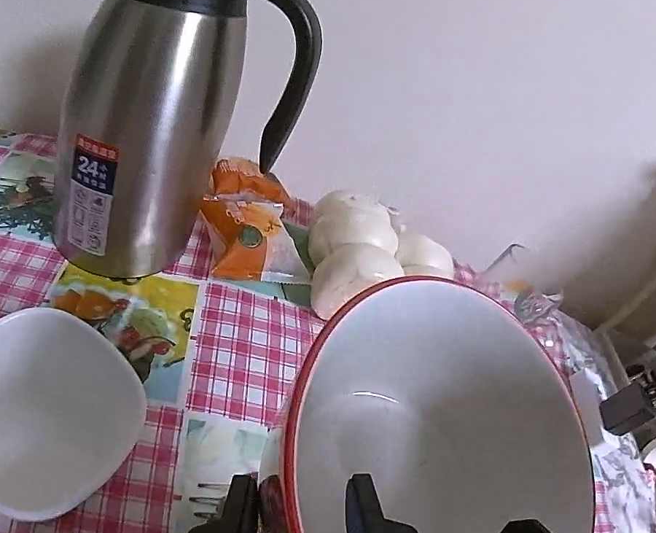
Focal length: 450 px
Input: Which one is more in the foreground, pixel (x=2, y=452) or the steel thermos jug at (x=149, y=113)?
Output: Pixel (x=2, y=452).
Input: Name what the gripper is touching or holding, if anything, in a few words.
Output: A white container with a red rim
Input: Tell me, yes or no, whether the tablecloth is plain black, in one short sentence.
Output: No, it has a colourful pattern with pink checks.
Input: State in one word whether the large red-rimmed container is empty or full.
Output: Empty
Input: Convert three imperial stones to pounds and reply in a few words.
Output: 42 pounds
